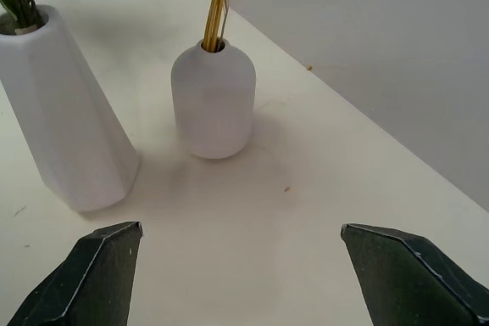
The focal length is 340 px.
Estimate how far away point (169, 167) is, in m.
0.290
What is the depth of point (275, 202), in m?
0.276
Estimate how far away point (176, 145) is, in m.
0.306
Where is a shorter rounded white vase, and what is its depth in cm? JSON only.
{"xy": [213, 85], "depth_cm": 24.7}
